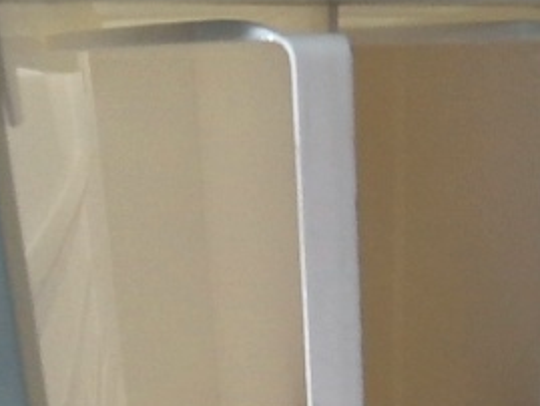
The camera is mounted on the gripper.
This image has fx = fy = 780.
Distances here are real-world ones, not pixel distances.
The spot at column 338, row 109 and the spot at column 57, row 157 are 99 mm apart.
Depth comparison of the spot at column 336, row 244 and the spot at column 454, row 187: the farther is the spot at column 454, row 187.
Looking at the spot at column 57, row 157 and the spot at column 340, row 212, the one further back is the spot at column 57, row 157.
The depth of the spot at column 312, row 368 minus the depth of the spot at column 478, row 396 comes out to -54 mm.
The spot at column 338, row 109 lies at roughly 150 mm from the camera.
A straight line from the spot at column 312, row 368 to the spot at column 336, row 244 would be 27 mm long.
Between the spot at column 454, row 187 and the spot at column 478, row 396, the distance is 62 mm.
